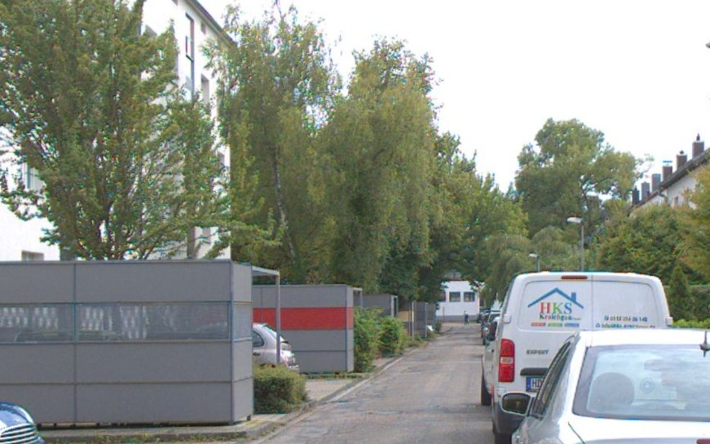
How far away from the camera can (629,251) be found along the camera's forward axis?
34.5 meters

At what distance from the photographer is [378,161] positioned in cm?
4935

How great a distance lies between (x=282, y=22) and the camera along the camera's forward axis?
49490 mm

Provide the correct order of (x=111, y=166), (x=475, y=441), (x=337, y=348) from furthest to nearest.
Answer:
(x=337, y=348), (x=111, y=166), (x=475, y=441)

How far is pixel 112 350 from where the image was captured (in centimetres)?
1913

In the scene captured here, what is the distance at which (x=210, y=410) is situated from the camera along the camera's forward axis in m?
19.0

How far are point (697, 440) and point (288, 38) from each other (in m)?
45.4

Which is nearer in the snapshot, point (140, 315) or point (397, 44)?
point (140, 315)

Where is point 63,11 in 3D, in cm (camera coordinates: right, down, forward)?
(-489, -337, 2301)

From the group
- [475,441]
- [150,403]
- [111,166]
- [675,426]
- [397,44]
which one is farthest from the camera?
[397,44]

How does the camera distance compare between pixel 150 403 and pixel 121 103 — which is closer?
pixel 150 403

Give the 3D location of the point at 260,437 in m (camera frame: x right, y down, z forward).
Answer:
(-1.29, 2.81, 18.19)

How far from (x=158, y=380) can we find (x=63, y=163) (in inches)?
169

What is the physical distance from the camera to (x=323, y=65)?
5121 cm

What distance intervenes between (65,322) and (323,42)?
117ft

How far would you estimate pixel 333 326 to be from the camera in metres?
35.0

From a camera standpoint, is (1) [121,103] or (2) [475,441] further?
(1) [121,103]

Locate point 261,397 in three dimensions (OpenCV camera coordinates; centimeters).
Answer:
(-158, 285, 2249)

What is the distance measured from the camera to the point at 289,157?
5074 cm

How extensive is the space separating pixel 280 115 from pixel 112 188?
79.0 feet

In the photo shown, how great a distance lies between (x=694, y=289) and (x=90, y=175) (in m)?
13.0

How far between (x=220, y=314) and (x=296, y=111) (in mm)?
29342

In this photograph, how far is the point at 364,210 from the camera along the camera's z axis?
5142 centimetres
